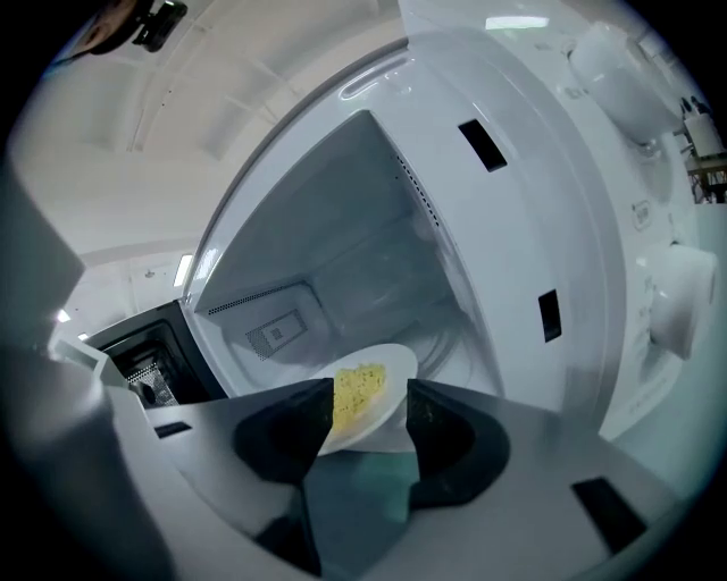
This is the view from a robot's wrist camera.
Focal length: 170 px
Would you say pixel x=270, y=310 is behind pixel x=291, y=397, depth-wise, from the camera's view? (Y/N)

Y

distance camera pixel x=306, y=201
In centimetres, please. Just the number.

11.3

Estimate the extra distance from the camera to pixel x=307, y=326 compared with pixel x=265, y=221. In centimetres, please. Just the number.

27.1

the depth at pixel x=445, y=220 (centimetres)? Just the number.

6.1

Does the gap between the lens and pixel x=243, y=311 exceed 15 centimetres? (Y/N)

Y

